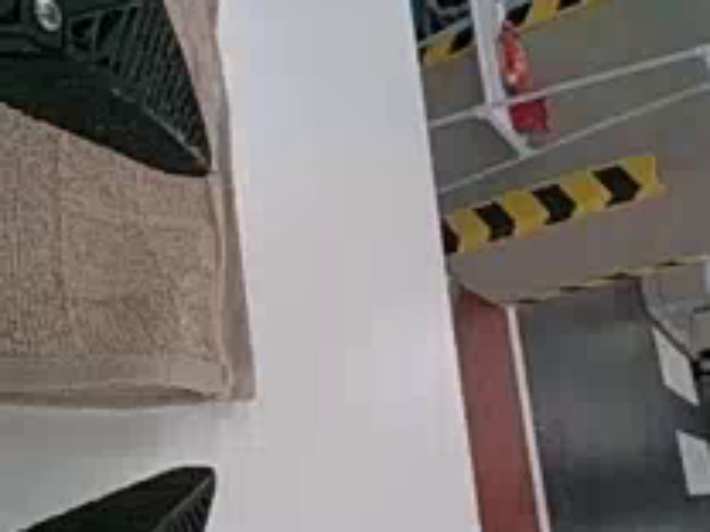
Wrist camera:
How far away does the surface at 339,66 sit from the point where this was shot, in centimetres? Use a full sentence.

The camera is separated from the surface at 339,66 by 43.7 cm.

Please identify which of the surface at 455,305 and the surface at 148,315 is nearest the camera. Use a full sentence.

Depth-wise, of the surface at 455,305 and the surface at 148,315, the nearer is the surface at 148,315.

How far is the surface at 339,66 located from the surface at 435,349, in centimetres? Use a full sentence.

distance from the surface at 339,66 to the surface at 435,349 is roughly 17.1 cm

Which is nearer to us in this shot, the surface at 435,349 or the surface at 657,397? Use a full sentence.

Weighing the surface at 435,349 against the surface at 657,397 for camera distance, the nearer is the surface at 435,349.

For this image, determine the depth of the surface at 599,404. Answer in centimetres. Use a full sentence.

From where the picture was taken, the surface at 599,404 is about 391.3 cm away.

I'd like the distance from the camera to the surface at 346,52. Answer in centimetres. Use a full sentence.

The picture puts the surface at 346,52 at a depth of 44.7 cm.

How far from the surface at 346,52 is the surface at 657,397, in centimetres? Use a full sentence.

The Euclidean distance from the surface at 657,397 to the surface at 346,52 measures 563.9 cm.

